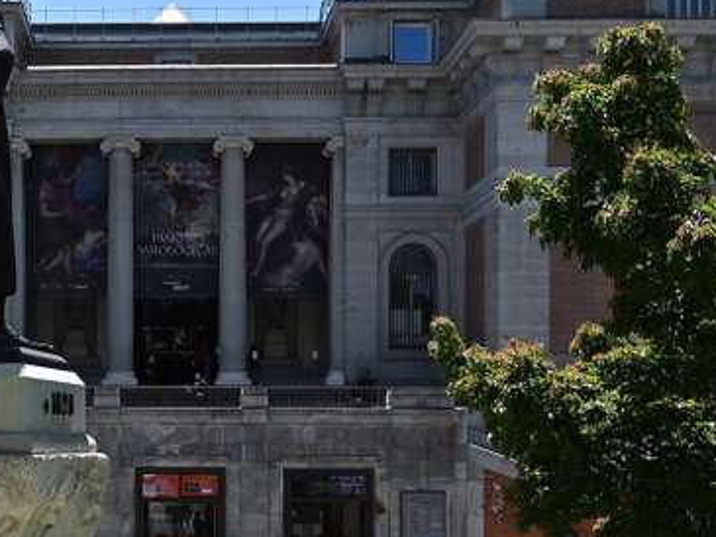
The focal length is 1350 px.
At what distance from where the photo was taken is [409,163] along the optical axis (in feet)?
134

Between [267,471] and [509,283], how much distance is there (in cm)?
829

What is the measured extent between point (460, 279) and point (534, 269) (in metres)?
4.95

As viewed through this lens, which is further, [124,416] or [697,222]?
[124,416]

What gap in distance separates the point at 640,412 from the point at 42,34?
1482 inches

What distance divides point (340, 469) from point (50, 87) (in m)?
15.0

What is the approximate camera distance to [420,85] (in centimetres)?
4031

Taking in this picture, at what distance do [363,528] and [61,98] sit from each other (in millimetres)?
15870

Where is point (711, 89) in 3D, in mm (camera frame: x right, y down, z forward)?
(8811, -4524, 36924)

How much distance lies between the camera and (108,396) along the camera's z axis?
31718 mm

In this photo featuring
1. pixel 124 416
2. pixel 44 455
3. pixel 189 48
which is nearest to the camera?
pixel 44 455

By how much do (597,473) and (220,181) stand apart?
29700mm

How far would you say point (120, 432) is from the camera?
1233 inches

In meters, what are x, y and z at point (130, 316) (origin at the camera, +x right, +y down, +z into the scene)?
(-6.68, 1.40, 39.52)

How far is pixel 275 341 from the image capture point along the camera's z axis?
43.3 m

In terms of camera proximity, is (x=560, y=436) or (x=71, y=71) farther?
(x=71, y=71)

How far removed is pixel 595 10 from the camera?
1464 inches

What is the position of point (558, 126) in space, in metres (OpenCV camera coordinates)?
(1.71, -1.23, 12.43)

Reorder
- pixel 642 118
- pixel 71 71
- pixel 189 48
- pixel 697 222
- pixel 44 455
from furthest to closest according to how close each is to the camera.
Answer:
pixel 189 48, pixel 71 71, pixel 642 118, pixel 697 222, pixel 44 455

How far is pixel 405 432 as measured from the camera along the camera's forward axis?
3219cm

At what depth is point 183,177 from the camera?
132ft

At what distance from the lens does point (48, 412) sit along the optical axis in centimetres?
710

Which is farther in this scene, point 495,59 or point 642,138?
point 495,59
